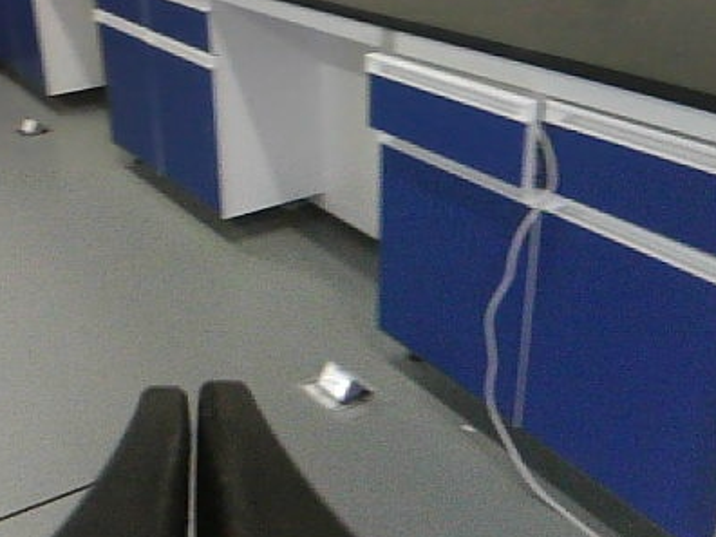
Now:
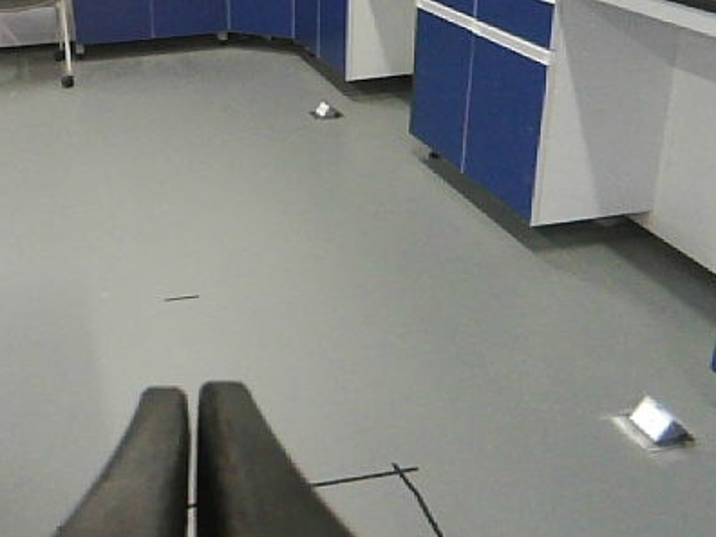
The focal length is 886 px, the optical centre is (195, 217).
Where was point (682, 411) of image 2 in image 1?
[360, 369]
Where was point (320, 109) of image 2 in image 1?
[27, 126]
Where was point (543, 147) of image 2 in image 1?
[221, 144]
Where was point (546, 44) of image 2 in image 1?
[209, 49]
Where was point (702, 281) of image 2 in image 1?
[370, 250]
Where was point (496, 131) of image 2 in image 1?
[181, 133]
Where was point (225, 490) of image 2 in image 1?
on the gripper
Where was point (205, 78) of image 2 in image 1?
out of view
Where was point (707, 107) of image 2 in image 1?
[352, 94]
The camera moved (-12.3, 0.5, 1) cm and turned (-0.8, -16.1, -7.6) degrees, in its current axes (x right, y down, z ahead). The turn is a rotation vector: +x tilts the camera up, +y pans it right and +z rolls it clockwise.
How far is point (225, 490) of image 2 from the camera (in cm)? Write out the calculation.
Same point in image 1: it moves with the camera, so can't triangulate
Depth by eye ≈ 8.8 cm
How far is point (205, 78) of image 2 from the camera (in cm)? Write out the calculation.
Same point in image 1: out of view, so can't triangulate
Depth by eye ≈ 399.3 cm
